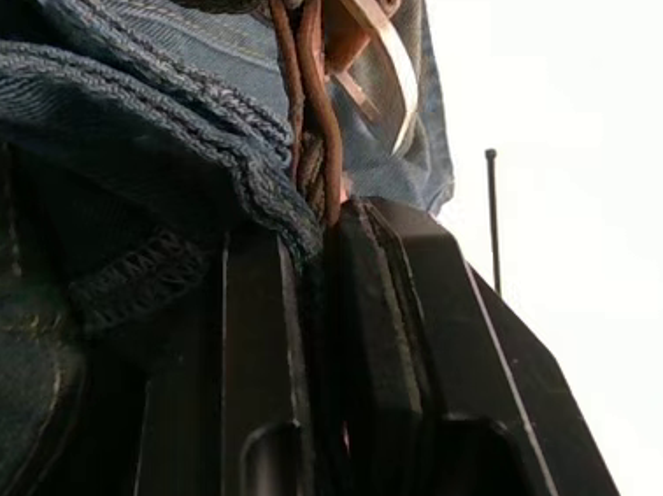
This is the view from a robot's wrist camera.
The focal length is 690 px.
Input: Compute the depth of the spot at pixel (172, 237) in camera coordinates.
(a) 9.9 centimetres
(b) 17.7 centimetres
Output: a
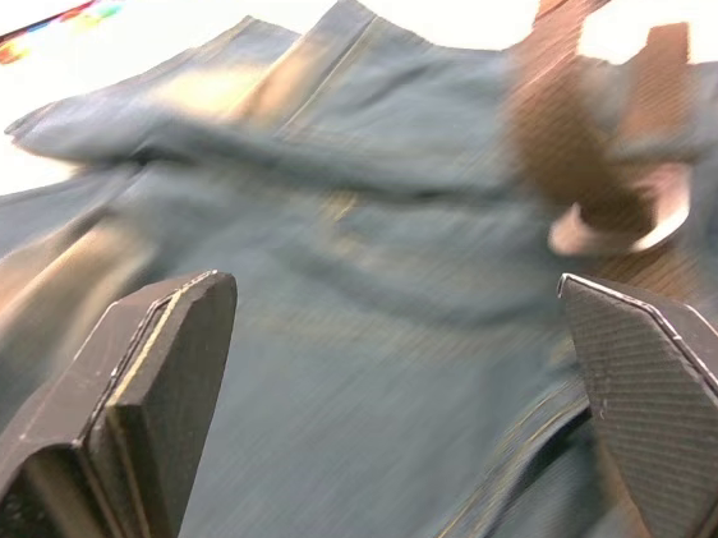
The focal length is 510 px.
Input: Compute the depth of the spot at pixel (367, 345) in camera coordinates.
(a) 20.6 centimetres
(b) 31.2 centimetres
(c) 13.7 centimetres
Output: a
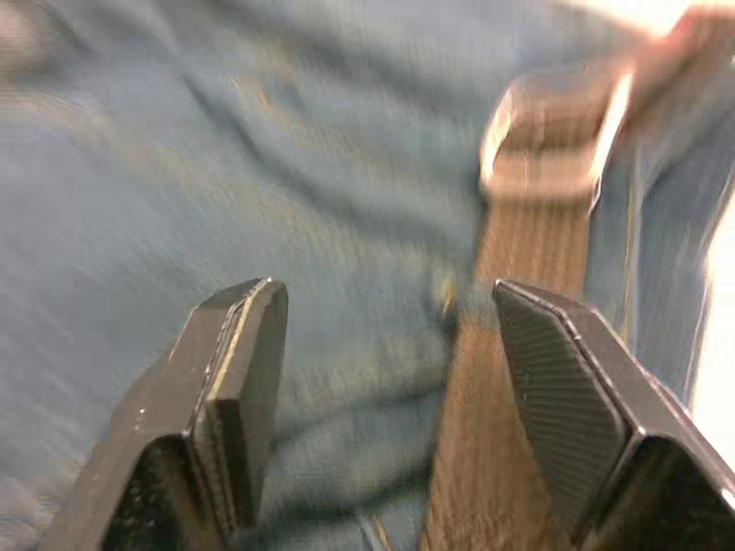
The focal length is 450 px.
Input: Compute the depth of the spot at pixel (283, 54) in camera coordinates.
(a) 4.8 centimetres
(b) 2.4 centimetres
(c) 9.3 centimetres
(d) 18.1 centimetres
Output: d
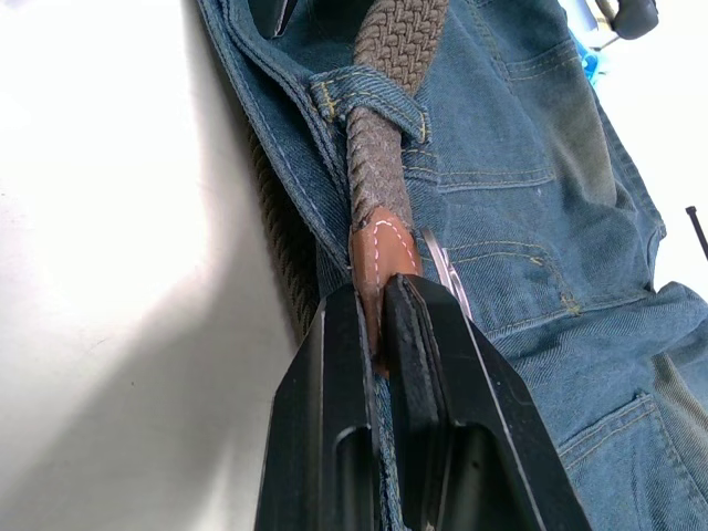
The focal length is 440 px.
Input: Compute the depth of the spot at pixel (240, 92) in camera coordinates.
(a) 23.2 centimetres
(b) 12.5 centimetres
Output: b
